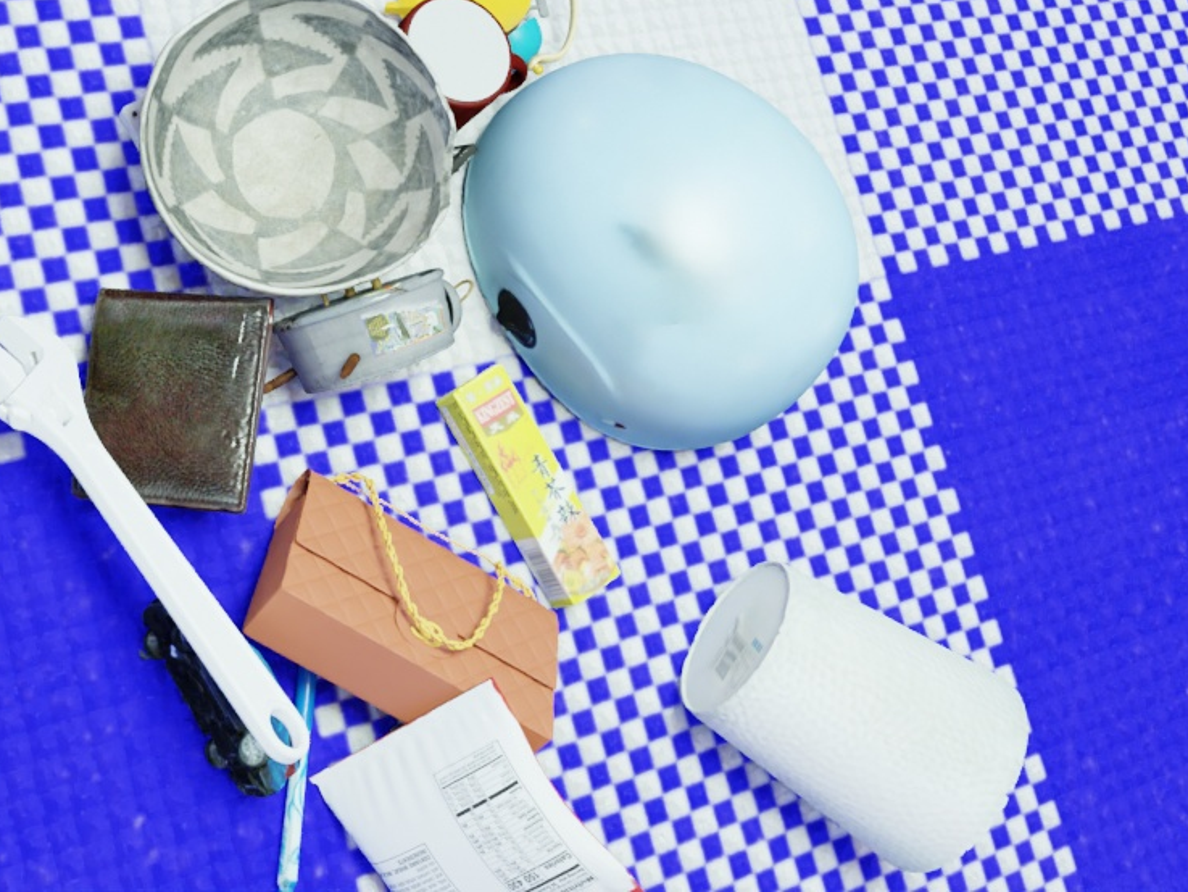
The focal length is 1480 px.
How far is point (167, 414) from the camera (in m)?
0.79
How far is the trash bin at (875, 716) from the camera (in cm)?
89.1
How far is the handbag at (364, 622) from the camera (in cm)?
82.3
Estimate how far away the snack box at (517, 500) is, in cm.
89.7
